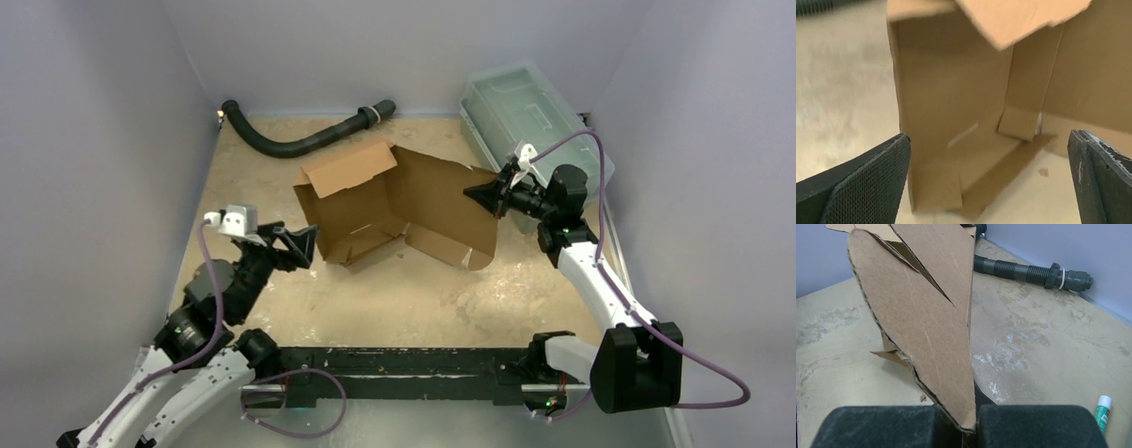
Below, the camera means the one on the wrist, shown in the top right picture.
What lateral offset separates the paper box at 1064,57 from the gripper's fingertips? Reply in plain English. About 81 mm to the right, I think.
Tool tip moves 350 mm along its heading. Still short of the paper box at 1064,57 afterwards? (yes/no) no
